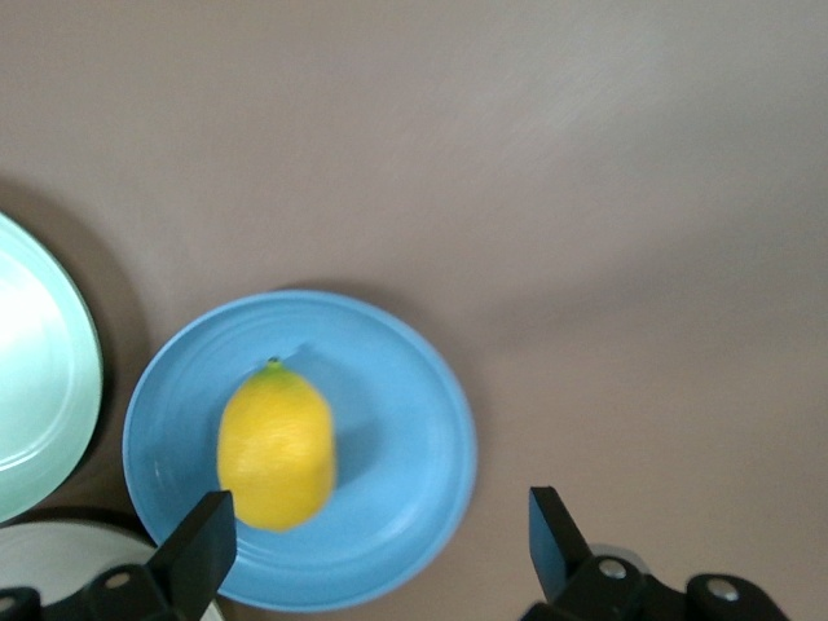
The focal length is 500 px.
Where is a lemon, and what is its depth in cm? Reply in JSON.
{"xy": [277, 456], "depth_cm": 24.6}
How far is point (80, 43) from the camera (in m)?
0.26
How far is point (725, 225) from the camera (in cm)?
29.7
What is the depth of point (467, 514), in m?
0.33
